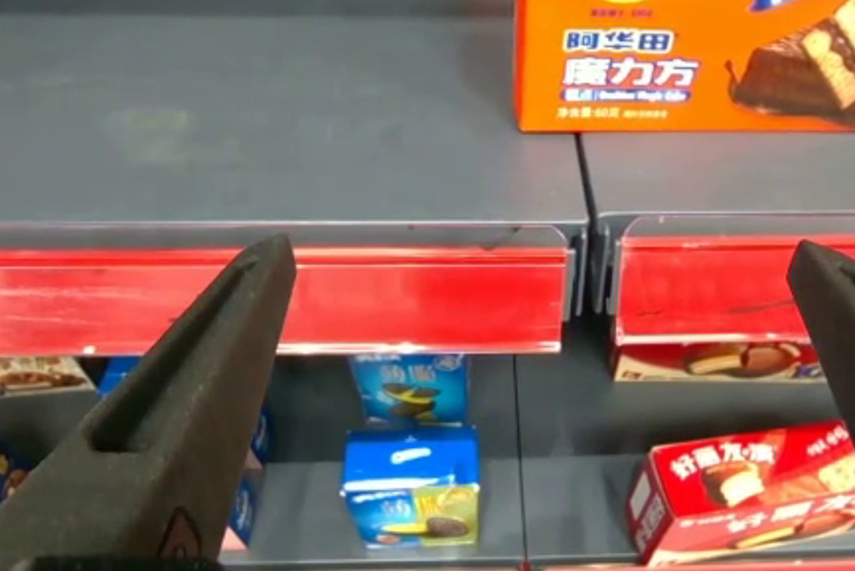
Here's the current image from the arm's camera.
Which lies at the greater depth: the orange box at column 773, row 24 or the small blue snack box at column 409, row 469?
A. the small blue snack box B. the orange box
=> A
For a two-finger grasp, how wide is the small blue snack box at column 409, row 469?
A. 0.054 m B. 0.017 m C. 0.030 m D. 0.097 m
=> D
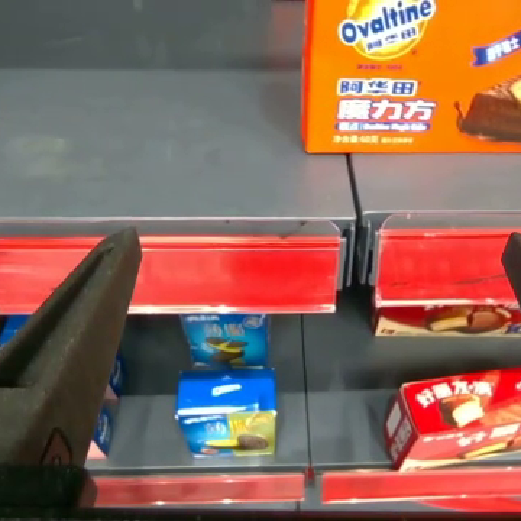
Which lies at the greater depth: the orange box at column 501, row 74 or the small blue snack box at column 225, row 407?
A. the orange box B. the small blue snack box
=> B
